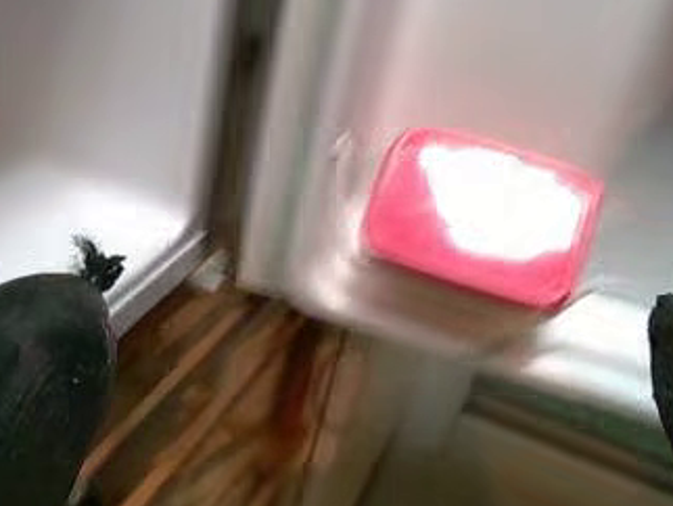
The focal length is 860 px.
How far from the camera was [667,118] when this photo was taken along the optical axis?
36.5cm

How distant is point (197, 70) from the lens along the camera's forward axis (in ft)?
1.42

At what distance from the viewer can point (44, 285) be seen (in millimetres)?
91

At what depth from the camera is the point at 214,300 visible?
47.3cm

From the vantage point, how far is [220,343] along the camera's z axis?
0.46 m

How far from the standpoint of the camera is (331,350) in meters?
0.63

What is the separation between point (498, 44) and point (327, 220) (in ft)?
0.36

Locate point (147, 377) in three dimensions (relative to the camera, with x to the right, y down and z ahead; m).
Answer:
(-0.094, 0.063, 0.423)

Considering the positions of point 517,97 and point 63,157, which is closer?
point 517,97

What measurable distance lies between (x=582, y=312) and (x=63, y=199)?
0.28 m

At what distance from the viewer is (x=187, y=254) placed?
45.3cm

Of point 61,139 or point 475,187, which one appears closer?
point 475,187

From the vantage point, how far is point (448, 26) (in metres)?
0.37

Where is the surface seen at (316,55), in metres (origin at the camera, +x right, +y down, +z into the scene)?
(-0.009, -0.088, 0.377)

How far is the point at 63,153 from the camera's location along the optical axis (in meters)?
0.47

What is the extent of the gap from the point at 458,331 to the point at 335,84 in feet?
0.40

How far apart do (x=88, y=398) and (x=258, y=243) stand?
1.197ft

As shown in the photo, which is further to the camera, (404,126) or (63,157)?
(63,157)

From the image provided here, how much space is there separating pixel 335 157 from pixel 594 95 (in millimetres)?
116

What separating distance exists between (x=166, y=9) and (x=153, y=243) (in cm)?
12.1

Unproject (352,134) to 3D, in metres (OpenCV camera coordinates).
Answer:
(0.007, -0.053, 0.380)
